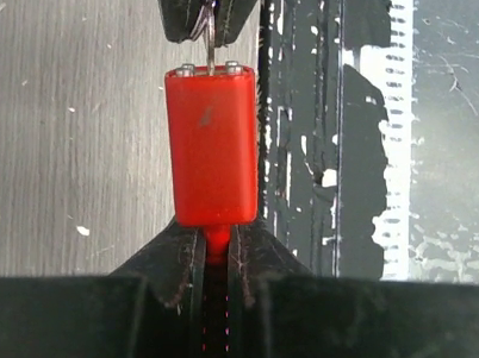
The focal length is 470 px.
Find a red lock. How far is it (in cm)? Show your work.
Position in the image: (211, 107)
Edges: (172, 160), (256, 155)
Span in the image = √((256 - 172)² + (160 - 155)²) = 84 px
Actual span ≈ 1.7 cm
Distance = focal length · actual span / span in the image = 470 · 1.7 / 84 = 9.5 cm
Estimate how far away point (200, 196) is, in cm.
9.4
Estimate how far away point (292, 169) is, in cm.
35.0
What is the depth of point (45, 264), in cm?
29.7
